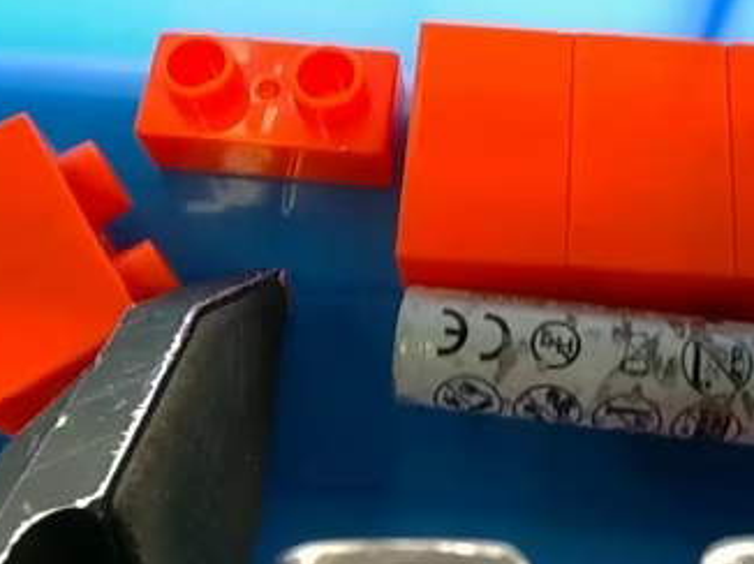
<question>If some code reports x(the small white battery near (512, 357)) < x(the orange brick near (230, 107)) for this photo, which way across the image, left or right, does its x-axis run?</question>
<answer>left</answer>
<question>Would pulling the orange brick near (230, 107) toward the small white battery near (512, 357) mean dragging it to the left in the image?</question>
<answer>no</answer>
